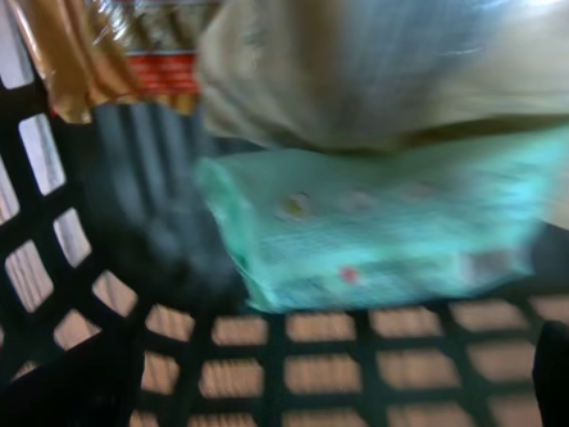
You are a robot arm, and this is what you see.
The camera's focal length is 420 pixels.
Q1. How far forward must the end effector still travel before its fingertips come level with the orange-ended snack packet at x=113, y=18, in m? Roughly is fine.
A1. 0.07 m in the pointing direction.

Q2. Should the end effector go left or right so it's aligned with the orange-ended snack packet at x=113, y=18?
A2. Easy: left.

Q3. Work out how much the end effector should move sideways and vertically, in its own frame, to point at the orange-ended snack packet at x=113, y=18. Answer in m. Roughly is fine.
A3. Move the gripper 0.07 m to the left and 0.07 m up.

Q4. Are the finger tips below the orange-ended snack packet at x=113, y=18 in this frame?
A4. Yes.

